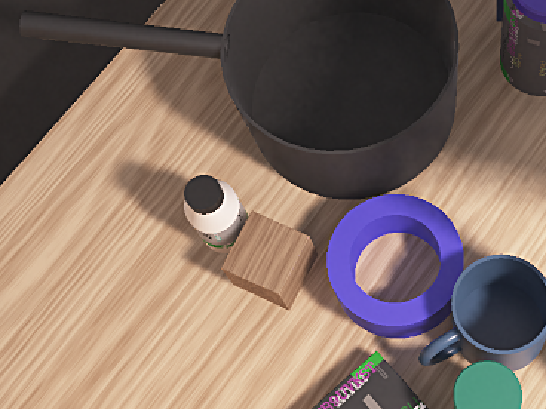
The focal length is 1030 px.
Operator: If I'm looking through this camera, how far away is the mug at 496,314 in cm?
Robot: about 86.8 cm
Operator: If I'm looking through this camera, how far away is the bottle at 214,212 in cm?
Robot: about 85.7 cm
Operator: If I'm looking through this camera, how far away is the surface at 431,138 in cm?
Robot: about 87.2 cm
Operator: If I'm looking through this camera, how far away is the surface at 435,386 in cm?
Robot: about 86.1 cm
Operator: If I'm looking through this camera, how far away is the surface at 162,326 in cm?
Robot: about 91.9 cm
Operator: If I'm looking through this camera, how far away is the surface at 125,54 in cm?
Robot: about 101.9 cm
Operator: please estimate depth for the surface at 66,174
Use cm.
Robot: about 98.5 cm
